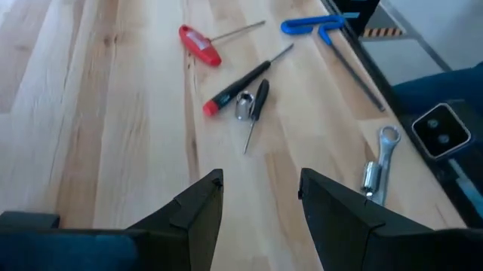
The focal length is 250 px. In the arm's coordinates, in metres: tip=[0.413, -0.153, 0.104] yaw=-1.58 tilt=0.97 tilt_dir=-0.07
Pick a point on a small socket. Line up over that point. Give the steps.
Small socket: at (243, 105)
Where the gripper would land: (245, 237)
Error right in the image ≈ -0.003 m
Error up in the image ≈ 0.119 m
Image right, in the arm's axes = (cos(yaw), sin(yaw)) = (cos(-1.58), sin(-1.58)) = (-0.009, -1.000)
Image up, in the arm's axes = (-sin(yaw), cos(yaw)) = (1.000, -0.009)
Move = error right * image right + error up * image up = -0.003 * (-0.009, -1.000) + 0.119 * (1.000, -0.009) = (0.119, 0.002) m
Goal = tip + move = (0.413, -0.153) + (0.119, 0.002) = (0.532, -0.151) m
Distance to move = sqrt(0.119^2 + 0.002^2) = 0.119 m
Already lined up (within 0.02 m)? 0.119 >= 0.02, so no
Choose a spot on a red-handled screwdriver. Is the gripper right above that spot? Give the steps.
Red-handled screwdriver: at (199, 44)
Where the gripper would land: (245, 237)
Error right in the image ≈ -0.057 m
Error up in the image ≈ 0.213 m
Image right, in the arm's axes = (cos(yaw), sin(yaw)) = (cos(-1.58), sin(-1.58)) = (-0.009, -1.000)
Image up, in the arm's axes = (-sin(yaw), cos(yaw)) = (1.000, -0.009)
Move = error right * image right + error up * image up = -0.057 * (-0.009, -1.000) + 0.213 * (1.000, -0.009) = (0.214, 0.055) m
Goal = tip + move = (0.413, -0.153) + (0.214, 0.055) = (0.627, -0.098) m
Distance to move = sqrt(0.214^2 + 0.055^2) = 0.221 m
Lined up (within 0.02 m)? 0.221 >= 0.02, so no
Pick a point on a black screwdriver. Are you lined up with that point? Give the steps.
Black screwdriver: at (245, 81)
Where the gripper would land: (245, 237)
Error right in the image ≈ -0.001 m
Error up in the image ≈ 0.163 m
Image right, in the arm's axes = (cos(yaw), sin(yaw)) = (cos(-1.58), sin(-1.58)) = (-0.009, -1.000)
Image up, in the arm's axes = (-sin(yaw), cos(yaw)) = (1.000, -0.009)
Move = error right * image right + error up * image up = -0.001 * (-0.009, -1.000) + 0.163 * (1.000, -0.009) = (0.163, 0.000) m
Goal = tip + move = (0.413, -0.153) + (0.163, 0.000) = (0.576, -0.153) m
Distance to move = sqrt(0.163^2 + 0.000^2) = 0.163 m
Lined up (within 0.02 m)? 0.163 >= 0.02, so no
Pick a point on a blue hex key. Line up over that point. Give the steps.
Blue hex key: at (323, 27)
Where the gripper would land: (245, 237)
Error right in the image ≈ 0.112 m
Error up in the image ≈ 0.285 m
Image right, in the arm's axes = (cos(yaw), sin(yaw)) = (cos(-1.58), sin(-1.58)) = (-0.009, -1.000)
Image up, in the arm's axes = (-sin(yaw), cos(yaw)) = (1.000, -0.009)
Move = error right * image right + error up * image up = 0.112 * (-0.009, -1.000) + 0.285 * (1.000, -0.009) = (0.284, -0.115) m
Goal = tip + move = (0.413, -0.153) + (0.284, -0.115) = (0.697, -0.268) m
Distance to move = sqrt(0.284^2 + (-0.115)^2) = 0.306 m
Already lined up (within 0.02 m)? 0.306 >= 0.02, so no
